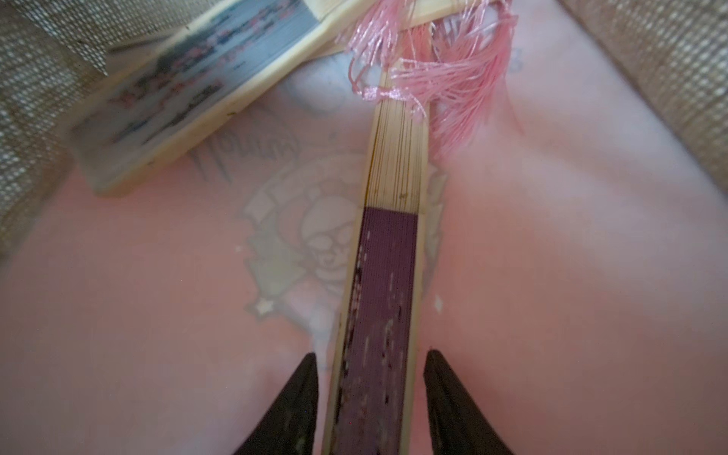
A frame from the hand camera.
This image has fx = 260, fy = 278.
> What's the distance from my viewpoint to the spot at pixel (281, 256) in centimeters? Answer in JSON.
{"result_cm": 12.9}
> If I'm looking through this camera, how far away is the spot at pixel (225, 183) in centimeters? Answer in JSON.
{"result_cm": 13.4}
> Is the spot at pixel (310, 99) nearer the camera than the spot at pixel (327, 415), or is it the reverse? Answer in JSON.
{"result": "spot at pixel (327, 415)"}
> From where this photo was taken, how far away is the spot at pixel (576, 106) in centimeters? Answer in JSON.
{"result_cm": 12.7}
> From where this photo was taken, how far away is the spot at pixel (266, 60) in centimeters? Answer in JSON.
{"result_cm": 11.4}
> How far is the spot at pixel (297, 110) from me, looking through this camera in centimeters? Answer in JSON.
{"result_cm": 13.6}
